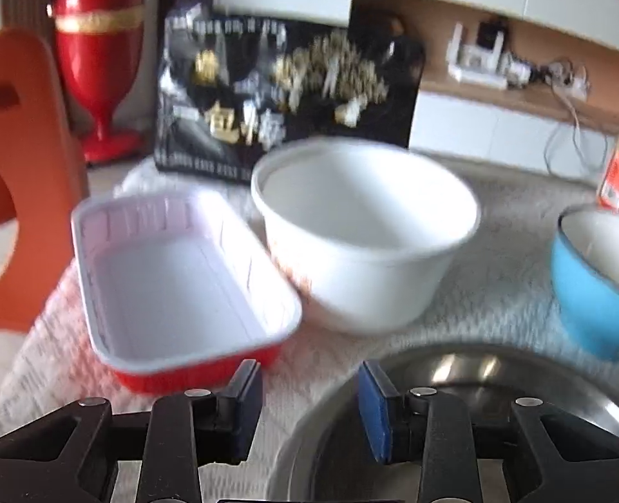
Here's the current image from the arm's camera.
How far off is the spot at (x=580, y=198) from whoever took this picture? 54.0 centimetres.
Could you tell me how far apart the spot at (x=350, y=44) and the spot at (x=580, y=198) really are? 36.2 centimetres.
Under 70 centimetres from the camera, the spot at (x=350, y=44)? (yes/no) Yes.
